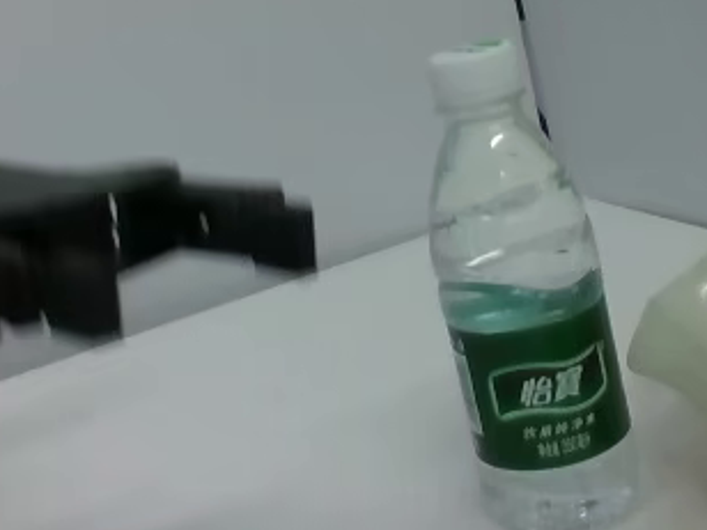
3D dist point 180,12 to the upright bottle at 540,320:
44.7cm
point 623,196 camera range:
88.0cm
farther object (the upright bottle at 540,320 | point 180,12):
point 180,12
point 666,329 to point 508,496 dist:
8.7cm
nearer the camera, point 577,125 or point 508,496:
point 508,496
